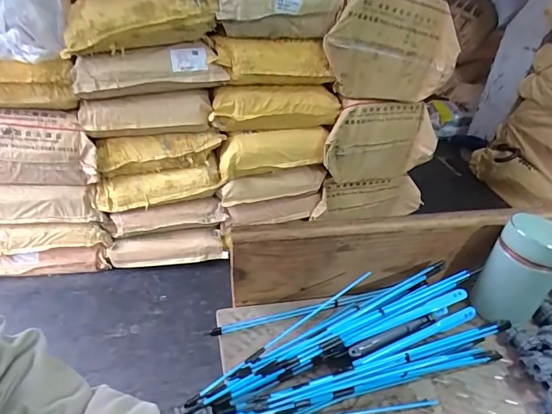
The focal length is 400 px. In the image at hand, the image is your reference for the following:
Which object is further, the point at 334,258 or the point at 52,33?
the point at 52,33

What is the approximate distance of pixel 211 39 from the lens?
1273 mm

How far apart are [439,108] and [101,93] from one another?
2103 mm

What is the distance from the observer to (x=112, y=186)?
130.5 cm

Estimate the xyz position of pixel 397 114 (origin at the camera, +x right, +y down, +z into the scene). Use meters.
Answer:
(0.424, -0.325, 1.408)

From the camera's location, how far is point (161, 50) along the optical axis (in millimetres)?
1152

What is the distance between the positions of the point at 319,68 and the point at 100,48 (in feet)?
2.161

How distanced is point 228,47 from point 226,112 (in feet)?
0.630

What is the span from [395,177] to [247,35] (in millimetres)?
753

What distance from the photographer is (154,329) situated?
4.233 feet

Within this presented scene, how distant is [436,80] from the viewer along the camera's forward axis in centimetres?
129.6

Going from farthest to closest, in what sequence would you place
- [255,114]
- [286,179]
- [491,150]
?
1. [491,150]
2. [286,179]
3. [255,114]

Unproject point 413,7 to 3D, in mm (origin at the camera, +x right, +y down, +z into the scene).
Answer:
(397, -576, 1162)

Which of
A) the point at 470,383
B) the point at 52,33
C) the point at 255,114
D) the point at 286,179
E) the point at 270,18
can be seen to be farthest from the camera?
the point at 286,179

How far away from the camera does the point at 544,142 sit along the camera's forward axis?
180.3 cm

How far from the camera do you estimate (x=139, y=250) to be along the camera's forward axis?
57.30 inches

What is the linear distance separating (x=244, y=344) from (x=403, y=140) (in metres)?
1.237

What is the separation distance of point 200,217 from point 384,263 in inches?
42.03

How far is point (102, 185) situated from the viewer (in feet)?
4.269

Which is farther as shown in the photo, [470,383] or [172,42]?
[172,42]

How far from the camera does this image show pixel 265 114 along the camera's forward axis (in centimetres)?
133.3

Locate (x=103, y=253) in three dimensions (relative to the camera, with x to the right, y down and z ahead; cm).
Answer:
(-61.6, 16.8, 143.7)

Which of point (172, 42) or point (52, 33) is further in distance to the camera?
point (172, 42)
